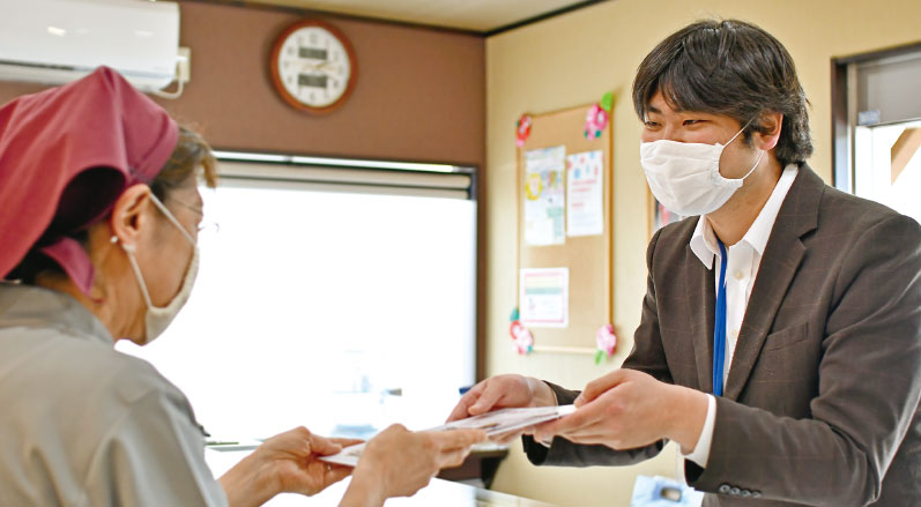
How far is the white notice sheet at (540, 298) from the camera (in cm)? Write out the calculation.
Endpoints: (543, 267), (543, 327)
True span ≈ 27.9 cm
Apparent span = 327 − 267 = 60 px
Focal length ≈ 960 px
Depth = focal length × true span ÷ apparent span = 960 × 27.9 ÷ 60 = 446.4 cm
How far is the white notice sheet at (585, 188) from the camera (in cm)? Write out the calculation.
Endpoints: (585, 151), (585, 236)
True span ≈ 37.6 cm
Apparent span = 236 − 151 = 85 px
Depth = focal length × true span ÷ apparent span = 960 × 37.6 ÷ 85 = 424.7 cm
